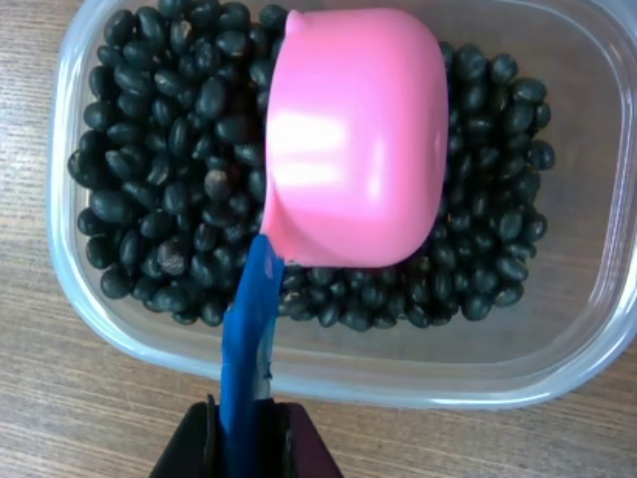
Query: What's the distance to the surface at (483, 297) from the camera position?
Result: About 17 cm.
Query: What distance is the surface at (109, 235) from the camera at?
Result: About 14 cm.
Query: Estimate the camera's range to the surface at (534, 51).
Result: About 20 cm.
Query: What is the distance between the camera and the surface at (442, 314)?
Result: About 17 cm.
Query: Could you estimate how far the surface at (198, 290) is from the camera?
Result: About 14 cm.
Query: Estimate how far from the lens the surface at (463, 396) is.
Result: About 14 cm.
